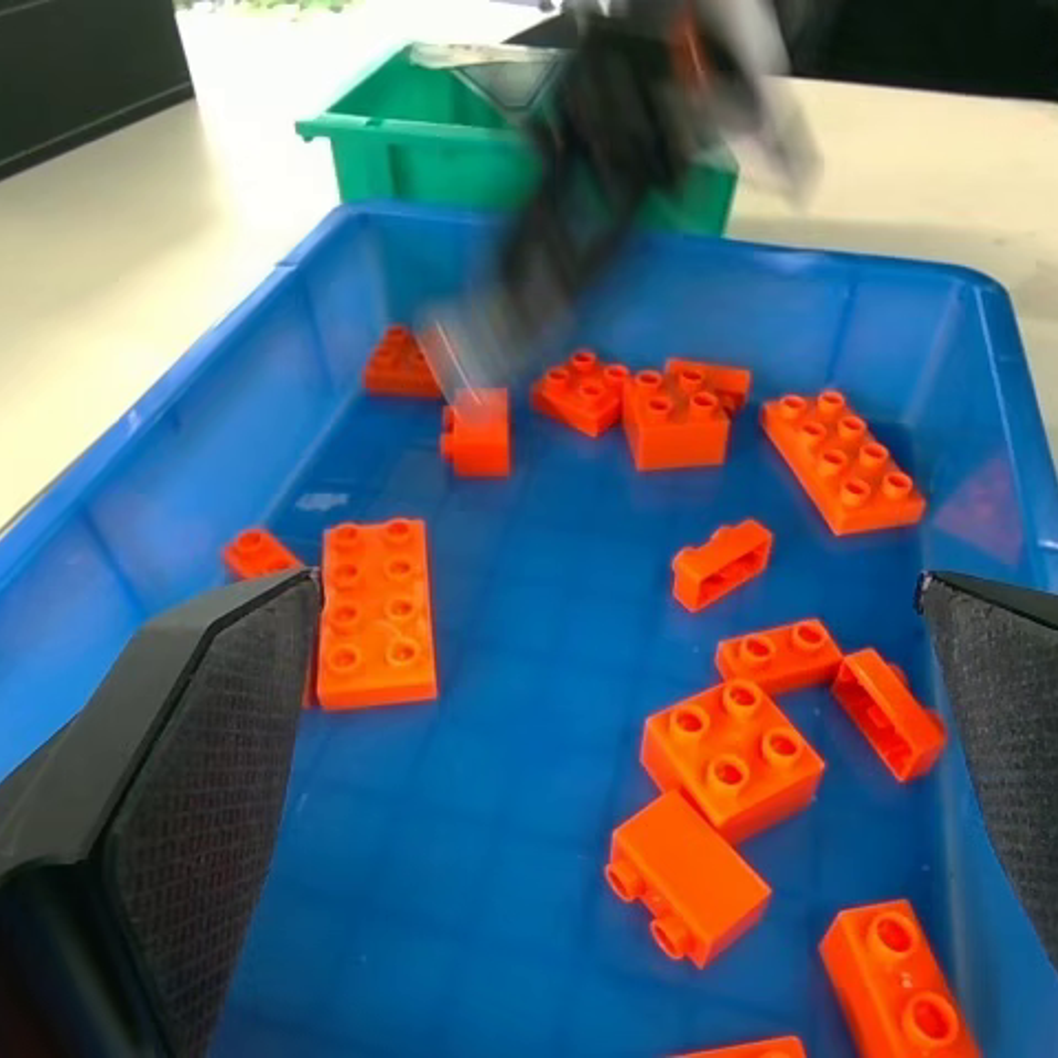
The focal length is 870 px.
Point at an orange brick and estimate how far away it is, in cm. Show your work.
Pixel: (882, 968)
Edge pixels: (844, 1012), (941, 970)
Size in the image = √((941 − 844)² + (1012 − 970)²) = 106 px
Real size ≈ 2.1 cm
Distance = focal length × real size / size in the image = 870 × 2.1 / 106 = 17.2 cm
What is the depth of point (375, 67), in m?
0.393
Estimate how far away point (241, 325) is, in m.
0.253
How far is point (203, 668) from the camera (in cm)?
7.0
